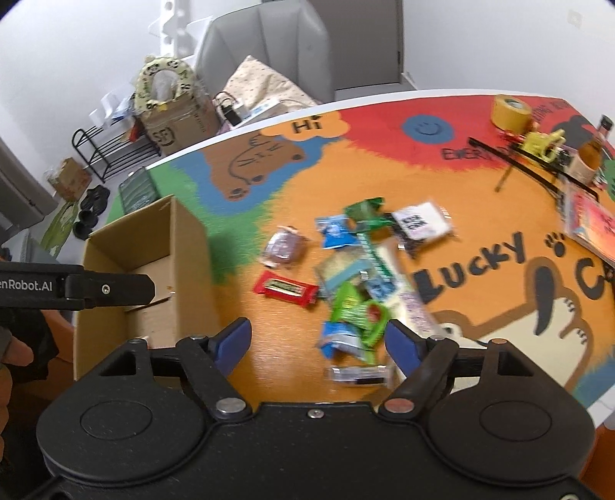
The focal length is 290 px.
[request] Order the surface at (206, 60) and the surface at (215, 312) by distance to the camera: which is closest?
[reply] Looks like the surface at (215, 312).
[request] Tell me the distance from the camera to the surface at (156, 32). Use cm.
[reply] I'd say 112.4cm.
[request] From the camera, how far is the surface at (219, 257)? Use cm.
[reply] Roughly 37.8cm.
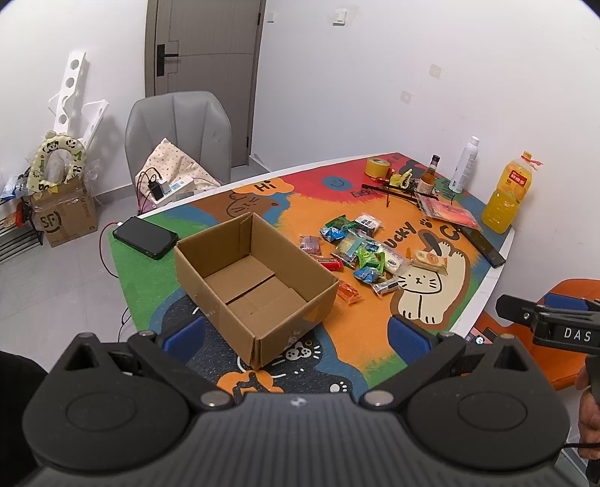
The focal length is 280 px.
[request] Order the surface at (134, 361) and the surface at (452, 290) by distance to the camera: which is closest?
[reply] Looks like the surface at (134, 361).
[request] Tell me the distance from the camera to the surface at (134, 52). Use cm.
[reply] I'd say 125.1cm.
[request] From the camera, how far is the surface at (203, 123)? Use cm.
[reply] Roughly 109.8cm.
